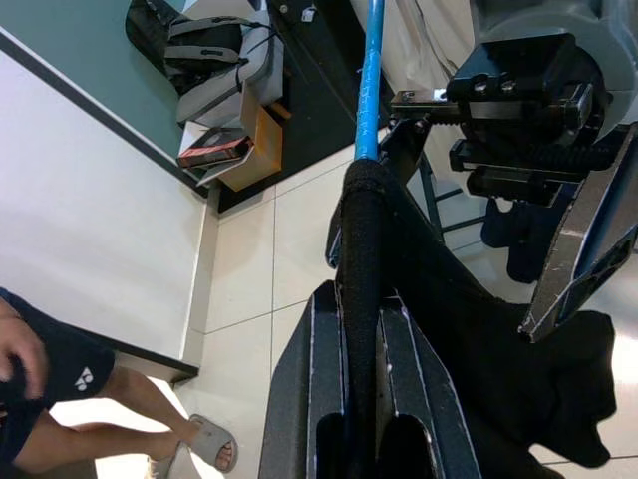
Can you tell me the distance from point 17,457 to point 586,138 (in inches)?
49.31

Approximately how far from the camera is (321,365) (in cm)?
7.2

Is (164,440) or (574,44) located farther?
(164,440)

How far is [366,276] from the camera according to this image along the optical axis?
0.089m

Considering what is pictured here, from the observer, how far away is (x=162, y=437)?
3.660 feet

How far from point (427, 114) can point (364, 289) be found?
0.450 feet

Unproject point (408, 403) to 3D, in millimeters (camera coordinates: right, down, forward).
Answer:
(14, 27, 66)

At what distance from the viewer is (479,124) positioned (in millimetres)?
176

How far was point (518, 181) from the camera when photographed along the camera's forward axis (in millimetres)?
177

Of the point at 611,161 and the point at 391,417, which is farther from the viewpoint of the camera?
the point at 611,161

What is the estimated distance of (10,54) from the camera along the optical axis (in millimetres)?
1163

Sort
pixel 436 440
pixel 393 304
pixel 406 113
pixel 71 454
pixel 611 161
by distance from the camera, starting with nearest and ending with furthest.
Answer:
pixel 436 440 → pixel 393 304 → pixel 611 161 → pixel 406 113 → pixel 71 454

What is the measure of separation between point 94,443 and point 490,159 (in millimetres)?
1191

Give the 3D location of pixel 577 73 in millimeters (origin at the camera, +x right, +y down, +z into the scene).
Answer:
(99, -64, 154)

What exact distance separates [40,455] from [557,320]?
4.010 ft

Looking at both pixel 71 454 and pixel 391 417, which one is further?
pixel 71 454

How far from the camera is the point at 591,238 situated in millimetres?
127

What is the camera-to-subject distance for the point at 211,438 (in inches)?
43.92

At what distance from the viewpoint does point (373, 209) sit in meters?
0.099

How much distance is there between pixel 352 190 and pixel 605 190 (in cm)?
9.1

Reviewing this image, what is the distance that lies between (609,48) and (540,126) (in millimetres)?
39

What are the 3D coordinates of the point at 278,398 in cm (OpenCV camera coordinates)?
(-0.8, 2.8, 7.1)

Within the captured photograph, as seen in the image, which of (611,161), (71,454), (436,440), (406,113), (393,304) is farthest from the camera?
(71,454)
